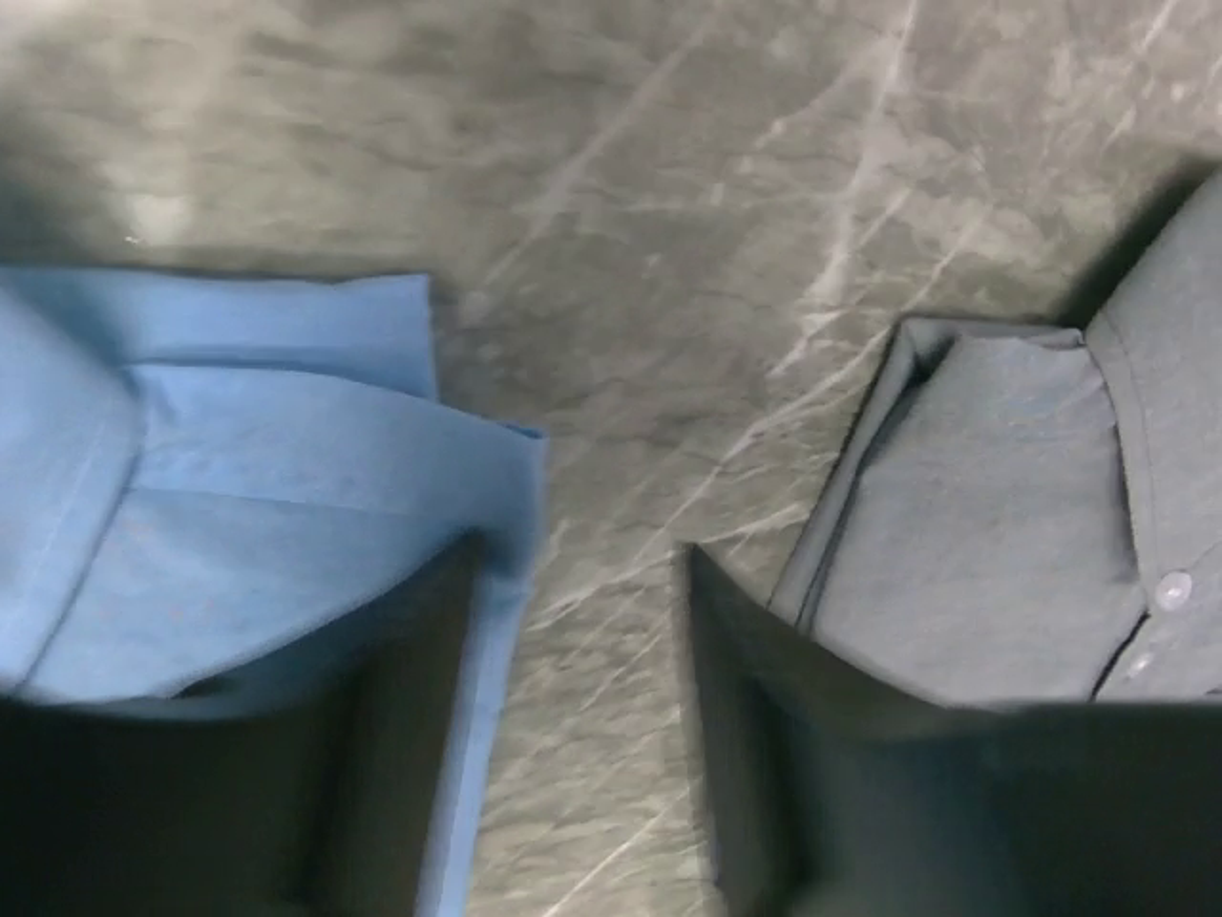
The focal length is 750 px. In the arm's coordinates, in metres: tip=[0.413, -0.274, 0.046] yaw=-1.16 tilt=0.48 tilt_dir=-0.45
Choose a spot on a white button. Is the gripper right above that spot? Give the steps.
White button: pixel (1173, 591)
Where the gripper would land: (537, 477)
Offset right in the image ≈ 0.173 m
Offset up in the image ≈ -0.050 m
Image right, in the arm's axes = (cos(yaw), sin(yaw)) = (cos(-1.16), sin(-1.16)) = (0.399, -0.917)
Image up, in the arm's axes = (-sin(yaw), cos(yaw)) = (0.917, 0.399)
Move = offset right × image right + offset up × image up = 0.173 × (0.399, -0.917) + (-0.050) × (0.917, 0.399) = (0.023, -0.179) m
New position = tip + move = (0.413, -0.274) + (0.023, -0.179) = (0.436, -0.453) m
Distance to move = √(0.023² + (-0.179)²) = 0.180 m
Lined up (within 0.02 m)? 0.180 ≥ 0.02, so no
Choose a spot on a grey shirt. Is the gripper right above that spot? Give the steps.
Grey shirt: pixel (1012, 535)
Where the gripper would land: (537, 477)
Offset right in the image ≈ 0.134 m
Offset up in the image ≈ -0.038 m
Image right, in the arm's axes = (cos(yaw), sin(yaw)) = (cos(-1.16), sin(-1.16)) = (0.399, -0.917)
Image up, in the arm's axes = (-sin(yaw), cos(yaw)) = (0.917, 0.399)
Move = offset right × image right + offset up × image up = 0.134 × (0.399, -0.917) + (-0.038) × (0.917, 0.399) = (0.019, -0.138) m
New position = tip + move = (0.413, -0.274) + (0.019, -0.138) = (0.432, -0.412) m
Distance to move = √(0.019² + (-0.138)²) = 0.139 m
Lined up (within 0.02 m)? 0.139 ≥ 0.02, so no
